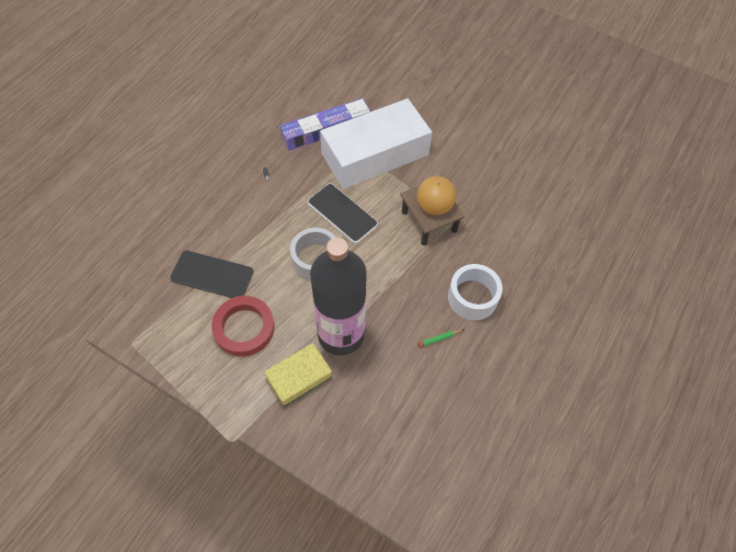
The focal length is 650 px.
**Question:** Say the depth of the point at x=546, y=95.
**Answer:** 1.52 metres

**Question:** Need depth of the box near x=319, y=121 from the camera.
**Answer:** 1.41 metres

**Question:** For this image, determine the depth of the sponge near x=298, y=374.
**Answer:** 1.14 metres

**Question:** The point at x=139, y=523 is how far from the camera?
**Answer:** 1.64 metres

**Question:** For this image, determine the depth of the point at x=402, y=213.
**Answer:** 1.34 metres

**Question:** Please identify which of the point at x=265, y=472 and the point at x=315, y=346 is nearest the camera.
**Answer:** The point at x=315, y=346

